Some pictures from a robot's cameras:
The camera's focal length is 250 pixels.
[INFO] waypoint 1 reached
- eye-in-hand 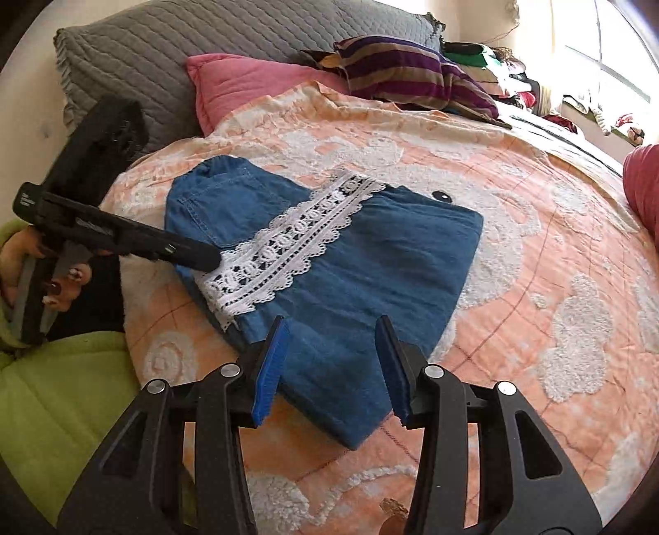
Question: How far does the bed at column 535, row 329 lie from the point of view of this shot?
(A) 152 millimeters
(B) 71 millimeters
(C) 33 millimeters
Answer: (A)

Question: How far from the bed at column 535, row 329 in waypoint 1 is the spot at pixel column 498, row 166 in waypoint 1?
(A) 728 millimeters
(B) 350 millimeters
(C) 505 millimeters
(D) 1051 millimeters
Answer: (B)

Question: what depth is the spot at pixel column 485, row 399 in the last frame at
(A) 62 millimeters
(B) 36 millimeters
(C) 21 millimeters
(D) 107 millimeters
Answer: (A)

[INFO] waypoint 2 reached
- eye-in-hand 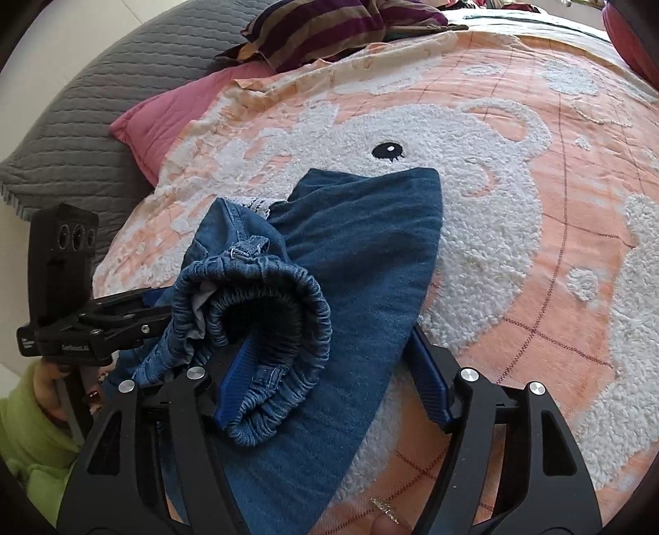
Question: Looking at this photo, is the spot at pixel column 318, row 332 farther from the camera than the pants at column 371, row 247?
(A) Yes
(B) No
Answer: (B)

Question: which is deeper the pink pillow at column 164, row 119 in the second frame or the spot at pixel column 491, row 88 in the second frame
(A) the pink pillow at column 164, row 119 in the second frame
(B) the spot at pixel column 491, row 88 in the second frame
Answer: (A)

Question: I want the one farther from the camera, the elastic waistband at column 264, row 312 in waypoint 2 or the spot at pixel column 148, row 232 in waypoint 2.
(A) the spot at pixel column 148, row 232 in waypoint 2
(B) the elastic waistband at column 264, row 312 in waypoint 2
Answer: (A)

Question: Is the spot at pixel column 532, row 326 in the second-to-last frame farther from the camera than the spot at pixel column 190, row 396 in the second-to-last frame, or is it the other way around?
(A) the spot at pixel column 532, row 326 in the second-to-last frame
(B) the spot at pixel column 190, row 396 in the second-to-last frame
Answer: (A)

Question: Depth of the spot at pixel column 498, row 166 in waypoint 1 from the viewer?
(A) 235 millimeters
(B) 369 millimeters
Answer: (B)

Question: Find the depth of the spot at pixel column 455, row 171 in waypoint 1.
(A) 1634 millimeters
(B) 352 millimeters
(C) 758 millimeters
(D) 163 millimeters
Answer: (B)

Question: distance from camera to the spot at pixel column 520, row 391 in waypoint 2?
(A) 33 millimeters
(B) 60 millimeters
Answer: (B)

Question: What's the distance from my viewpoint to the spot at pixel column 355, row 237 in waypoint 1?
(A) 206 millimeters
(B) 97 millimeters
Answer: (A)

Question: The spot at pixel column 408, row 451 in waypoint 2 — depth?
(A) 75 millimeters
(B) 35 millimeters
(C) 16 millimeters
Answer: (A)

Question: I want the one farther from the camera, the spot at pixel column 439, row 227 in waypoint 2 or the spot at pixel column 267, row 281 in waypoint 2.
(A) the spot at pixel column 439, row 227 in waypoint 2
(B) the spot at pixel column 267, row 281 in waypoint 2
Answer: (A)

